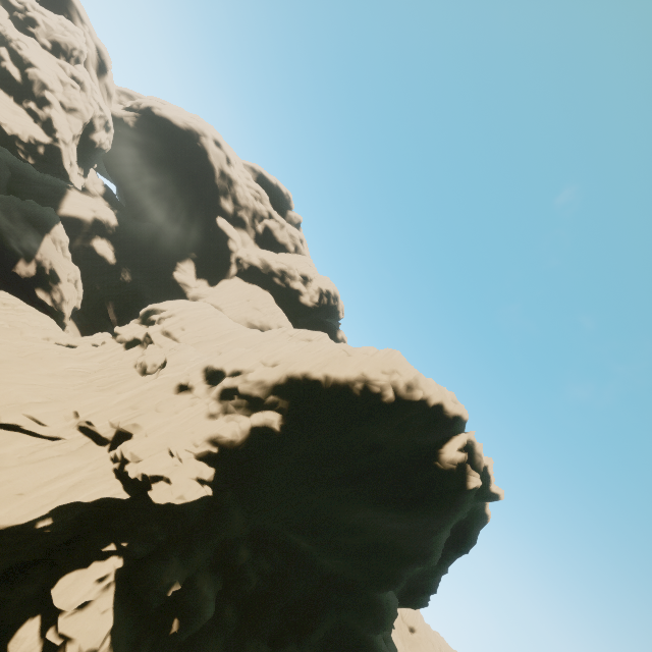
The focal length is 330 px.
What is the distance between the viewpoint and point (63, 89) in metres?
54.0

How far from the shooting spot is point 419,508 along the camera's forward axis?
21.6m

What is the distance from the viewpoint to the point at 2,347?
25250mm

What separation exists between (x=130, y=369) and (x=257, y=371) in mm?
15710

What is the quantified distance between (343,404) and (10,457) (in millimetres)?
17787

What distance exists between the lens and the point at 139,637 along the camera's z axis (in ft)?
53.3

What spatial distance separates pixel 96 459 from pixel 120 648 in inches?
351

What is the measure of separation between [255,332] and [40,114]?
154ft

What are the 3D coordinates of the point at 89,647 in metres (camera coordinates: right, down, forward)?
(-10.02, 13.60, 13.79)

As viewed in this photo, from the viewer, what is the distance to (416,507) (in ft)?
70.3

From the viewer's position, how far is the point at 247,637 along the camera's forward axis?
21.3 m

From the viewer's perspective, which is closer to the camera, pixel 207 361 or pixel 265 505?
pixel 265 505

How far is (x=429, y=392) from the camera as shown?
24.1 m

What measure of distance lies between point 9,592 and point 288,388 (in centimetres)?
1554

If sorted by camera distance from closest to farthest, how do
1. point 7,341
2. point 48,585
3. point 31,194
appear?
point 48,585
point 7,341
point 31,194

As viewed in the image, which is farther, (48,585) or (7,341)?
(7,341)

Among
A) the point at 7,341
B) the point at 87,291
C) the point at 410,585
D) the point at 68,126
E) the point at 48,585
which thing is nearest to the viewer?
the point at 48,585

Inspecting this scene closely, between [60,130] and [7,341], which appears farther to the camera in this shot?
[60,130]

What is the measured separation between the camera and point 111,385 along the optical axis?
27250 mm

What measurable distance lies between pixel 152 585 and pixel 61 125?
6489 cm

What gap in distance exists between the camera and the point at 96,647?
14062 mm

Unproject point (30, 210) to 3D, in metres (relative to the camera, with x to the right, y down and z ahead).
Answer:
(-48.23, -18.84, 53.12)

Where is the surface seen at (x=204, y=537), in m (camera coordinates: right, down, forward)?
(-7.52, 13.06, 20.14)
